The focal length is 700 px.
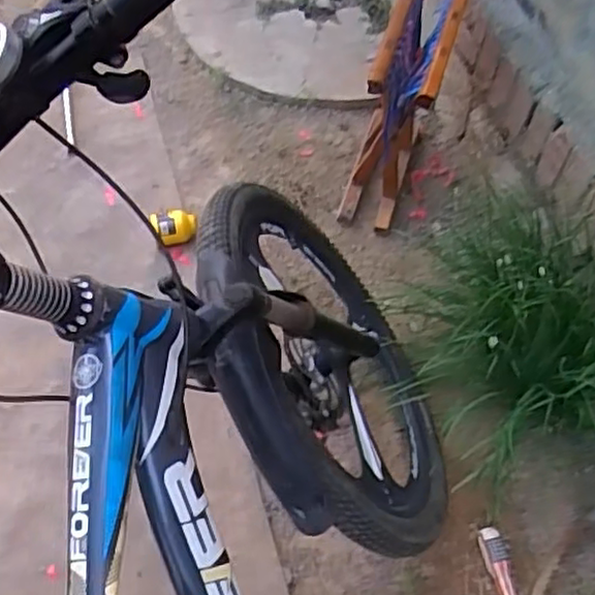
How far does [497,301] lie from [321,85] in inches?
26.51

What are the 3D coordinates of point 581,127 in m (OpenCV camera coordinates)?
(0.439, -0.263, 1.080)

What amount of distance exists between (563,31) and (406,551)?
0.819m

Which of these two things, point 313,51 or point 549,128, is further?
point 313,51

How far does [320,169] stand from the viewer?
1.410m

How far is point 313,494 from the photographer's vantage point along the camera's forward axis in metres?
0.672

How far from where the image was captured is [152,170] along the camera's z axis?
1378 mm

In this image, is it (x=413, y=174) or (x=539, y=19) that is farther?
(x=413, y=174)

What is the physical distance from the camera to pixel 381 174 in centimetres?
133.0

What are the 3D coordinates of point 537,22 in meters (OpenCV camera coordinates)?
(0.390, -0.447, 1.133)

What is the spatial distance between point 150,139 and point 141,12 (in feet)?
3.307

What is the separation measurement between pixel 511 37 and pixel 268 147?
526 millimetres

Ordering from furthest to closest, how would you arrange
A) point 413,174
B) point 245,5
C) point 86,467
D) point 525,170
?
1. point 245,5
2. point 413,174
3. point 525,170
4. point 86,467

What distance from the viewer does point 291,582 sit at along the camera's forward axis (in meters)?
1.001

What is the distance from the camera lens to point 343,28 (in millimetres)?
1541

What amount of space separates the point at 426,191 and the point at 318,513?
86.8 centimetres

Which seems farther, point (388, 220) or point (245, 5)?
point (245, 5)

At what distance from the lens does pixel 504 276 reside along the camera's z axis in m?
1.019

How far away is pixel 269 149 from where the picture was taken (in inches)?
57.64

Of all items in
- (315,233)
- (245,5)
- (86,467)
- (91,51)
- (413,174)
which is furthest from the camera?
(245,5)

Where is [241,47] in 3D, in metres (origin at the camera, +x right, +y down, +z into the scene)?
(-0.124, -0.553, 1.543)

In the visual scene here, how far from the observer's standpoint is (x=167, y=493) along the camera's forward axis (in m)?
0.554

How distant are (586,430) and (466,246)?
0.371 m
